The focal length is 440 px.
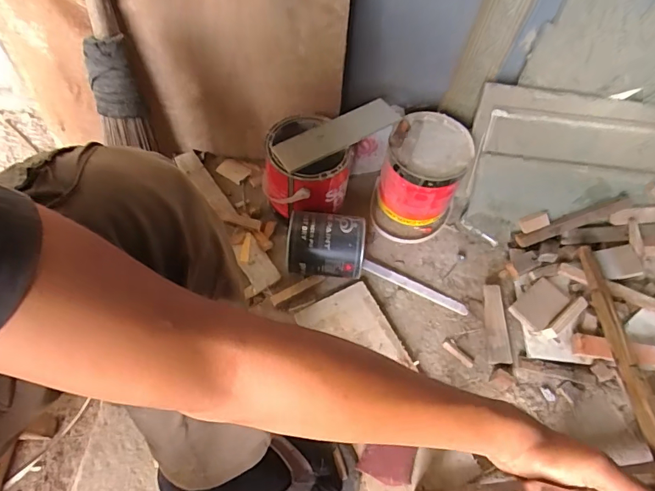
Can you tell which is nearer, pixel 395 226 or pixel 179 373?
pixel 179 373

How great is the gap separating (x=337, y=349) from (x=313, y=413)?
0.042 meters

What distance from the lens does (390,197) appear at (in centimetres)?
83.5

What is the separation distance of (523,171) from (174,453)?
0.734 metres

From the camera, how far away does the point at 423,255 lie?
0.830 metres

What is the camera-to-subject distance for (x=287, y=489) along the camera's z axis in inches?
22.13

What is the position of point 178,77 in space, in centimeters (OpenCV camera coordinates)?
(-26.3, -29.8, 77.3)

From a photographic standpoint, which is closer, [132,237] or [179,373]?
[179,373]

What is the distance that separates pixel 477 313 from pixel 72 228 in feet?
2.293

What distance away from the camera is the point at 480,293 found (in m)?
0.800

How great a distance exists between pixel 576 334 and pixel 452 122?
42.8cm

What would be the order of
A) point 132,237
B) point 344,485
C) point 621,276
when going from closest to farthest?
point 132,237 → point 344,485 → point 621,276

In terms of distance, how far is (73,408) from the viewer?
68.3 centimetres

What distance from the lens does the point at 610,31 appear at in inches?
29.02

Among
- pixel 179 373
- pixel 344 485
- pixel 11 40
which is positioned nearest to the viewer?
pixel 179 373

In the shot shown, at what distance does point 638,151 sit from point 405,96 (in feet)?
1.447

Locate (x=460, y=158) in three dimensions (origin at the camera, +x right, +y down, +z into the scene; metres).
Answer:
(0.231, -0.152, 0.761)

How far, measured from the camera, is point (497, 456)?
0.344 m

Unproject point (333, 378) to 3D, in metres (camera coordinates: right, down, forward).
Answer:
(0.004, 0.083, 0.273)

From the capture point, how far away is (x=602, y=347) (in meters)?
0.735

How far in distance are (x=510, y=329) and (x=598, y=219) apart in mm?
285

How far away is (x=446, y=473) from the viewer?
640 mm
